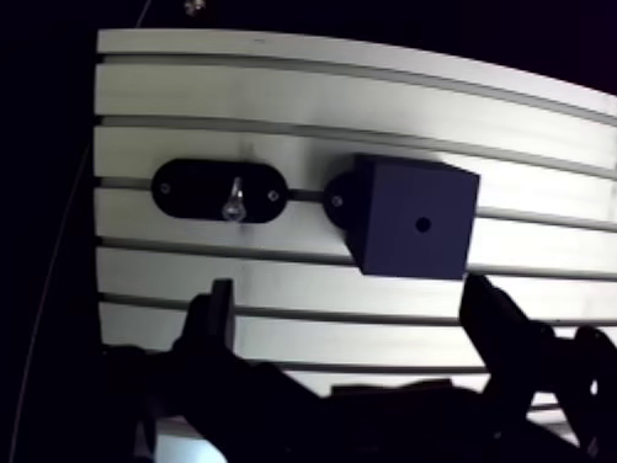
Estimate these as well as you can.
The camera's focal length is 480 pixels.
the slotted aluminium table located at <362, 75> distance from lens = 355 mm
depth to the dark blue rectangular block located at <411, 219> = 305 mm
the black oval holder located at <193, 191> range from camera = 344 mm
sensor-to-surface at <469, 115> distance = 361 mm
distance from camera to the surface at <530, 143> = 370 mm
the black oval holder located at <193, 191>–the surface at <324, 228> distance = 106 mm
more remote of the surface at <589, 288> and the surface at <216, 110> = the surface at <589, 288>
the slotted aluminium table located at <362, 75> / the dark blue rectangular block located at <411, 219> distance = 127 mm
